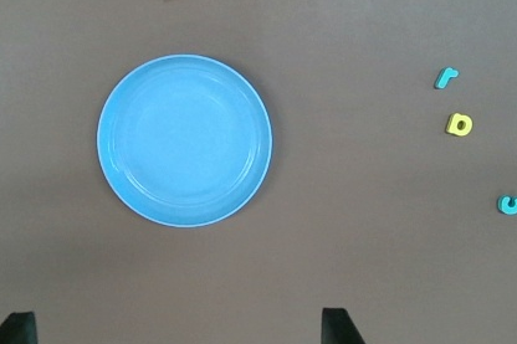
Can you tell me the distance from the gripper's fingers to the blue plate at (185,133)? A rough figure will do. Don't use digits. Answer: forty centimetres
